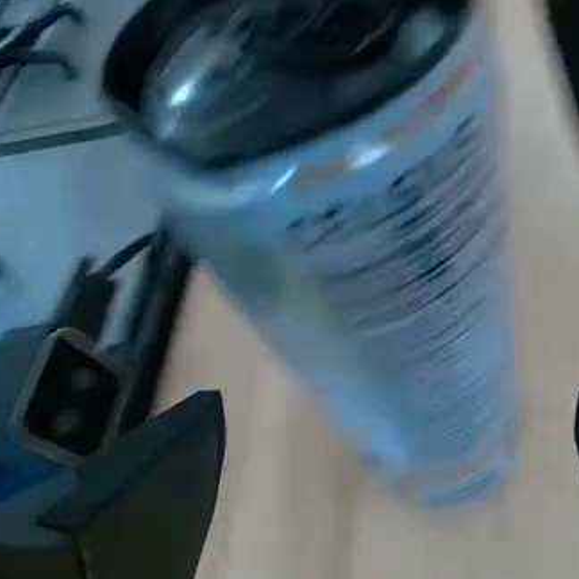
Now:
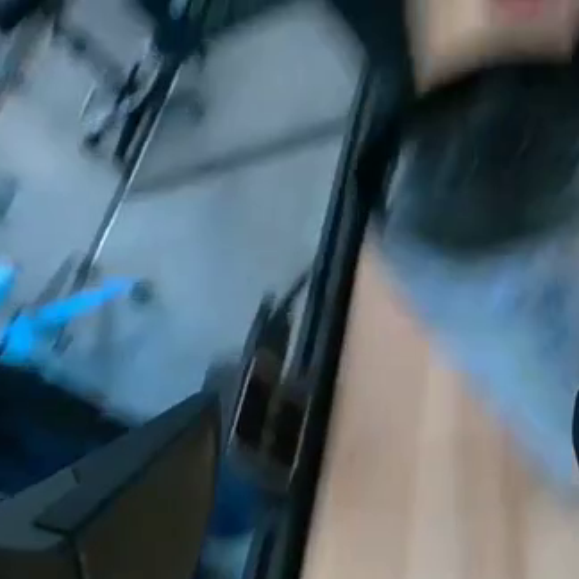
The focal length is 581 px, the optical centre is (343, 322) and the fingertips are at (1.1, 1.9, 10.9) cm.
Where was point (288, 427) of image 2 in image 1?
[100, 407]
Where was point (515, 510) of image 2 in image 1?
[346, 508]
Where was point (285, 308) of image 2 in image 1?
[108, 273]
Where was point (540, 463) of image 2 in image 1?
[376, 459]
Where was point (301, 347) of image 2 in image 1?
[129, 316]
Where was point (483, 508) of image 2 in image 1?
[313, 504]
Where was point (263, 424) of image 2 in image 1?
[64, 401]
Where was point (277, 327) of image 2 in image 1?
[97, 292]
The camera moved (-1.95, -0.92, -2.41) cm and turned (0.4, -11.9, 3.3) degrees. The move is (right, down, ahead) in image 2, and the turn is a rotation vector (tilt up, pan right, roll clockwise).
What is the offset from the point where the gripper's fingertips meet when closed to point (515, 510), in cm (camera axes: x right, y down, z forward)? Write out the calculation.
Same point in image 1: (346, 508)
Lens distortion: small
Without the rotation = (346, 508) rotated by (-0.4, 11.9, -3.3) degrees = (480, 513)
Parallax in x = 480 - 515 = -35 px
Pixels from centre = 480 - 343 = 137 px
Depth = (focal length * move right - pixels from centre * move ahead) / parallax = (581 * (-1.95) - 137 * (-2.41)) / (-35) = (-1132.95 - (-330.17)) / (-35) = -802.78 / (-35) = 22.9 cm
Right of the camera = (x - centre x) * depth / focal length = (515 - 343) * 22.9 / 581 = 6.8 cm
Down from the camera = (y - centre y) * depth / focal length = (510 - 322) * 22.9 / 581 = 7.4 cm
From the fingertips = (right, down, depth) - fingertips = (6.8, 7.4, 22.9) - (1.1, 1.9, 10.9) = (5.7, 5.5, 12.0) cm
Between the fingers? no
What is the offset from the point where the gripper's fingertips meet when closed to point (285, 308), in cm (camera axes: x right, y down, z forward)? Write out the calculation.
Same point in image 1: (108, 273)
Lens distortion: small
Without the rotation = (108, 273) rotated by (-0.4, 11.9, -3.3) degrees = (237, 289)
Parallax in x = 237 - 285 = -48 px
Pixels from centre = 237 - 343 = -106 px
Depth = (focal length * move right - pixels from centre * move ahead) / parallax = (581 * (-1.95) - (-106) * (-2.41)) / (-48) = (-1132.95 - 255.46) / (-48) = -1388.41 / (-48) = 28.9 cm
Right of the camera = (x - centre x) * depth / focal length = (285 - 343) * 28.9 / 581 = -2.9 cm
Down from the camera = (y - centre y) * depth / focal length = (308 - 322) * 28.9 / 581 = -0.7 cm
From the fingertips = (right, down, depth) - fingertips = (-2.9, -0.7, 28.9) - (1.1, 1.9, 10.9) = (-4.0, -2.6, 18.0) cm
Between the fingers? no
